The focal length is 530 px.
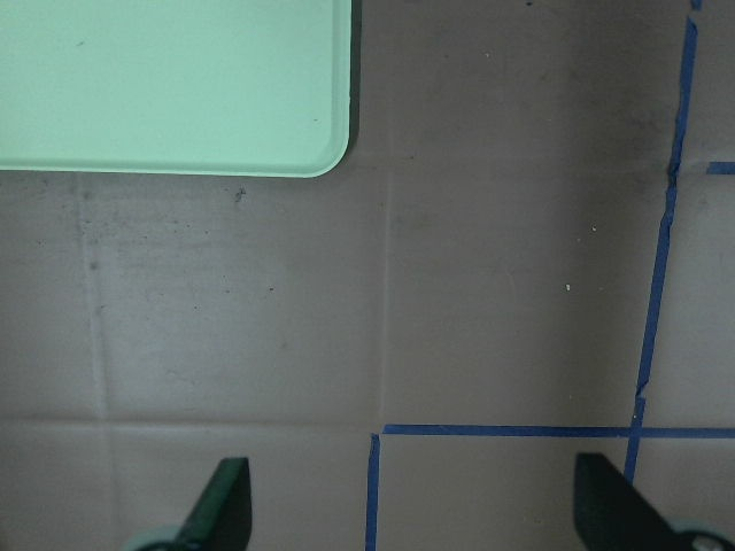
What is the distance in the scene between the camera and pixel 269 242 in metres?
0.444

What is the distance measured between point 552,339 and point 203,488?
34.8 cm

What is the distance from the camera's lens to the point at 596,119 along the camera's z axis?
1.394 feet

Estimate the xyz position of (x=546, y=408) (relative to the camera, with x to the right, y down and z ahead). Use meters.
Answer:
(0.155, 0.123, 0.480)

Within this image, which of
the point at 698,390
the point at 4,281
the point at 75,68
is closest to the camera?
the point at 75,68

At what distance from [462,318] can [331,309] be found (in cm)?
11.4

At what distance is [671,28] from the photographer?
1.345ft

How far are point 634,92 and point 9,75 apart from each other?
49.1cm

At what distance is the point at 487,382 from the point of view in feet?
1.555

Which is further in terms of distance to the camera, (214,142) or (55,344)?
(55,344)

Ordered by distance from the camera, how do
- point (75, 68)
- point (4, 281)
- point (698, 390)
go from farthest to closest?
point (698, 390) → point (4, 281) → point (75, 68)

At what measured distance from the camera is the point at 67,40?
1.329ft

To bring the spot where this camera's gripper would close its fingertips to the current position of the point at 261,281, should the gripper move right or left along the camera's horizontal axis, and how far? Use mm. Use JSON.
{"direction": "left", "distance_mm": 107}

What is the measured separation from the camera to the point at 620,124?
42.6 centimetres

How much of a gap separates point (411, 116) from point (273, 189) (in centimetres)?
12.6

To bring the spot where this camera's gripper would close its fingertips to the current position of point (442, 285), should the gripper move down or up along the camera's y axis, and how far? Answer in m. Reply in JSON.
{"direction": "up", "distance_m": 0.049}

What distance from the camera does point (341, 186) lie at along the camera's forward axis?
0.434 meters

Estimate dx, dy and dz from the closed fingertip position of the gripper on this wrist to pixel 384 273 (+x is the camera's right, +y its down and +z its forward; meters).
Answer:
(-0.003, -0.058, 0.291)

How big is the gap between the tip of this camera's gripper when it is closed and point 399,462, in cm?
35.1

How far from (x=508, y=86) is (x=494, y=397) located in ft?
0.873

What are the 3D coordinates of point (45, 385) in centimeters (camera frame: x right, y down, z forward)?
(-29.3, 10.1, 47.1)

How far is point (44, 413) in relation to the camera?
0.477 metres

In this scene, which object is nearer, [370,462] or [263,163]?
[263,163]

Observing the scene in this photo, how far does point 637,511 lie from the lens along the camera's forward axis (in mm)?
114

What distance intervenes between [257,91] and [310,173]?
76 millimetres

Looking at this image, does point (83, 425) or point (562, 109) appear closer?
point (562, 109)

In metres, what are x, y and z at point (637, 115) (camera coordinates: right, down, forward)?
(0.211, -0.126, 0.425)
